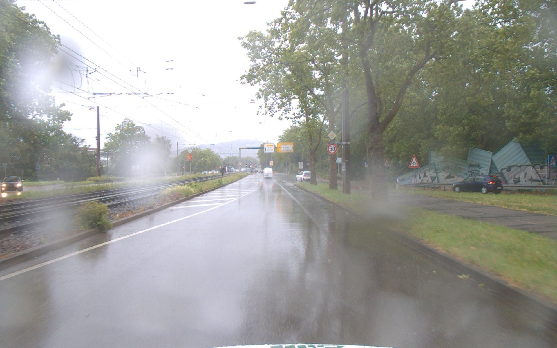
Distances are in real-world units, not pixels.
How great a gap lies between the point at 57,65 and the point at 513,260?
49743mm

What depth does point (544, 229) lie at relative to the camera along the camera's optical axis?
12786 millimetres

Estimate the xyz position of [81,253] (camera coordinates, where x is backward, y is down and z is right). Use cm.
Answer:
(-1072, 179, -462)

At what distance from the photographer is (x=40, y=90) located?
4868cm

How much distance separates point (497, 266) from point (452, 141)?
38.9 m

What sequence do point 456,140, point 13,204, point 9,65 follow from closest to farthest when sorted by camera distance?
point 13,204 → point 9,65 → point 456,140

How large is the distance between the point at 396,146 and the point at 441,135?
7.07 m

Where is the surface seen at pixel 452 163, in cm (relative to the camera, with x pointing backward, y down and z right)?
(-4610, -71, 1666)

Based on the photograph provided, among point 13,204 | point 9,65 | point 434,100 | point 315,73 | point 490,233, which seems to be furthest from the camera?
point 434,100

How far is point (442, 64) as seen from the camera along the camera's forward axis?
1931 cm

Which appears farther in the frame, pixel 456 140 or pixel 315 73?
pixel 456 140

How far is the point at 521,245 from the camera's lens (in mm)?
8212

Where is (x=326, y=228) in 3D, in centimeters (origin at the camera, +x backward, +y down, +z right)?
(-2802, 330, 259)

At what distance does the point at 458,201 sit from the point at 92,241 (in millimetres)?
18101

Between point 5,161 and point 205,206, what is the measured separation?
74.4 meters

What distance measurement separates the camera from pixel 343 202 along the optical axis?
20.1m

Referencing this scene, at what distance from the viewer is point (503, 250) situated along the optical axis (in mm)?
7685

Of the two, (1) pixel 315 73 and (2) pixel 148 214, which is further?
(1) pixel 315 73

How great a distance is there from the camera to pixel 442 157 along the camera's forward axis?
47.2m

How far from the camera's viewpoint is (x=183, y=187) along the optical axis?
2669 cm

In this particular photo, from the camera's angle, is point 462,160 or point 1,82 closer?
point 1,82

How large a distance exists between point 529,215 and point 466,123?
93.1 feet

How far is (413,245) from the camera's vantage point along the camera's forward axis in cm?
999
